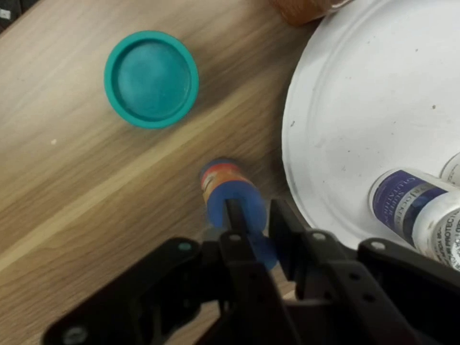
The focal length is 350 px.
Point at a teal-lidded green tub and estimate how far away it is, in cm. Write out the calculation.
Pixel: (151, 79)
Edges: (116, 45), (185, 114)
Size in pixels = √((185 - 116)² + (114 - 45)²) = 98 px
Physical size ≈ 5.0 cm
Distance = focal length × physical size / size in pixels = 350 × 5.0 / 98 = 17.9 cm
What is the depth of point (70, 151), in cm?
25.6
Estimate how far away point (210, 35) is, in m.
0.23
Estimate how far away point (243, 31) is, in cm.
23.0
